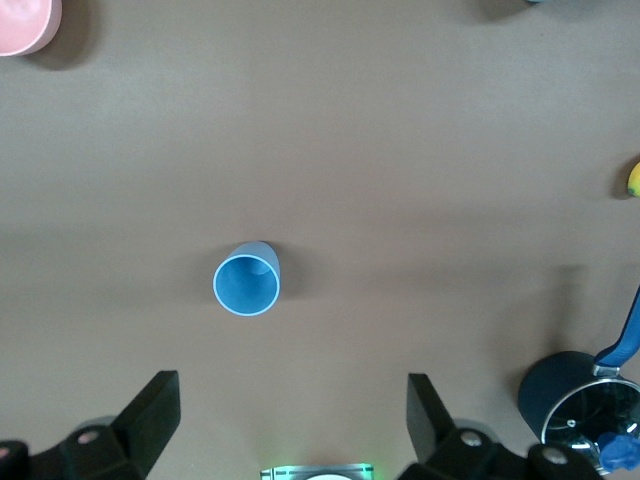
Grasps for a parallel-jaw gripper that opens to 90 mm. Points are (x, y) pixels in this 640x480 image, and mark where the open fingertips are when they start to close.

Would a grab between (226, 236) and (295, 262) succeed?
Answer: No

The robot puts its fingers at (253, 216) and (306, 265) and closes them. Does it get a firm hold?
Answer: No

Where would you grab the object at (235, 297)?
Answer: [[215, 265], [283, 291]]

